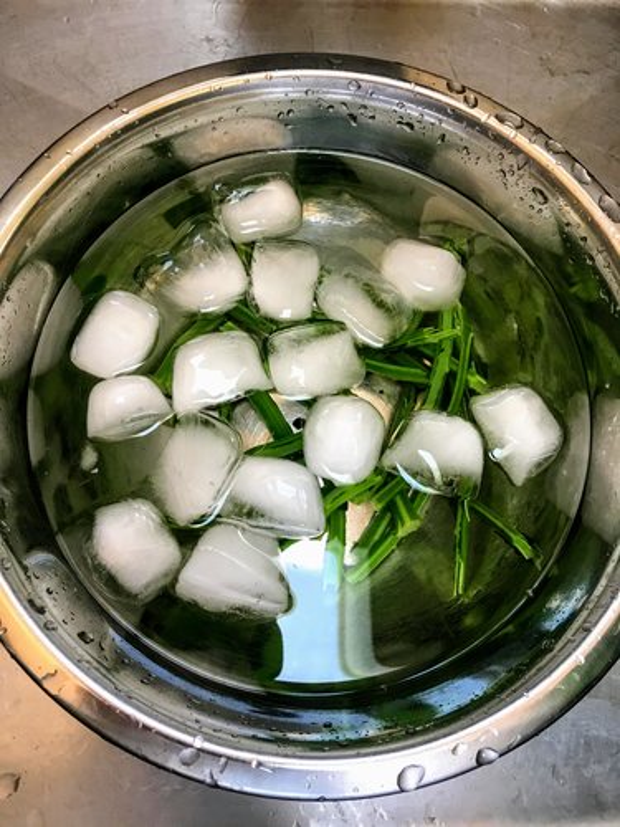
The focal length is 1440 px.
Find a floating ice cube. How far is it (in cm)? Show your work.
Location: (235, 574)
Edge pixels: (186, 563), (286, 586)
Apparent size = √((286 − 186)² + (586 − 563)²) = 103 px
Actual size ≈ 3.6 cm
Distance = focal length × actual size ÷ apparent size = 1440 × 3.6 ÷ 103 = 50.3 cm
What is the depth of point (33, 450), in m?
0.502
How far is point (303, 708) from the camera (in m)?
0.491
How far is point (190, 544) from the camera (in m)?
0.512
